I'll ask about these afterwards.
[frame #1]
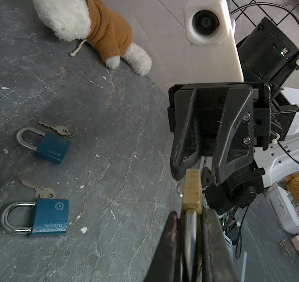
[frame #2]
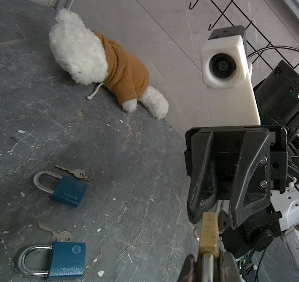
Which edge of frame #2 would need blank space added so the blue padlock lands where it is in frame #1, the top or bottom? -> bottom
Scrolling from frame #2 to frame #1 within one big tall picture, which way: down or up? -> down
